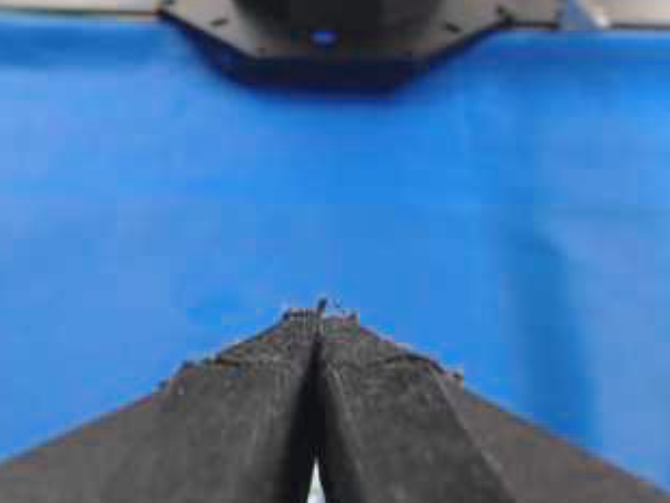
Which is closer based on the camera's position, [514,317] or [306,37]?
[514,317]

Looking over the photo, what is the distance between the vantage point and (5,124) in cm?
77.2

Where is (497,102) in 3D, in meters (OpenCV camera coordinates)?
(0.095, -0.087, 0.814)

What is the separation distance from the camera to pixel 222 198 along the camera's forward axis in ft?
2.327

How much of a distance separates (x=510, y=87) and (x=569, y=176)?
110mm

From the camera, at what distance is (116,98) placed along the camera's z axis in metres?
0.805

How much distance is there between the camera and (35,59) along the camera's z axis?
838 millimetres

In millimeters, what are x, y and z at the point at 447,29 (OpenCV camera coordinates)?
(69, -136, 850)

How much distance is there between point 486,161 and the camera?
0.751 metres

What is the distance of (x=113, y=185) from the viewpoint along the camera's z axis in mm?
718

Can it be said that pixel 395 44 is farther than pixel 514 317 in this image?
Yes

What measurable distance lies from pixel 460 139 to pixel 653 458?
0.636m

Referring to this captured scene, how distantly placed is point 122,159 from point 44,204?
2.40 inches

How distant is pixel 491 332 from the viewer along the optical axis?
0.615m

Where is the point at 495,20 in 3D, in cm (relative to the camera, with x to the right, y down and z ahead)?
(9.9, -14.3, 86.3)

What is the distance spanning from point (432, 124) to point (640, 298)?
0.192 meters

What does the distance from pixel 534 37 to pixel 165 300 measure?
0.359 metres

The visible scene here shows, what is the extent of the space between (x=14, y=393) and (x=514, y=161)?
62.0 cm

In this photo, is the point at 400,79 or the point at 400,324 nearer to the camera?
the point at 400,324

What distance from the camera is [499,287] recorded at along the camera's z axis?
645 mm

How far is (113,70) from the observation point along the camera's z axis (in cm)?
83.6
